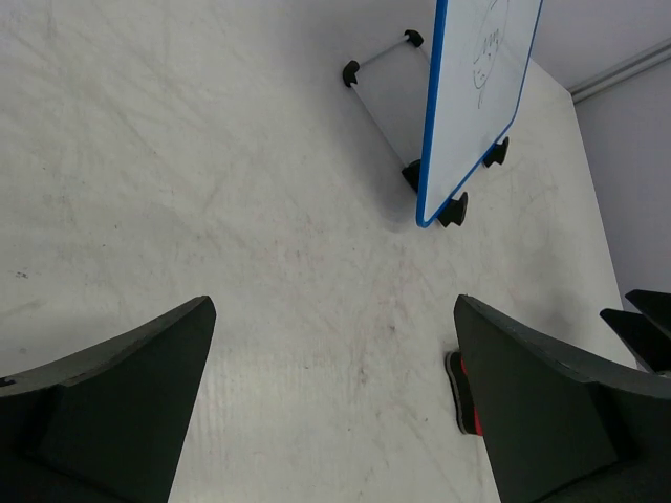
Measured from the camera, the spot at (364, 256) sits behind the spot at (142, 117) by 3.6 inches.
The spot at (142, 359) appears at a camera distance of 3.8 inches.
Along the camera's viewing axis, the spot at (450, 219) is 15.2 inches out.
In the comparison between the spot at (211, 159) and the spot at (445, 443), the closer to the camera is the spot at (211, 159).
The distance from the spot at (211, 159) to the spot at (445, 443) is 11.1 inches.
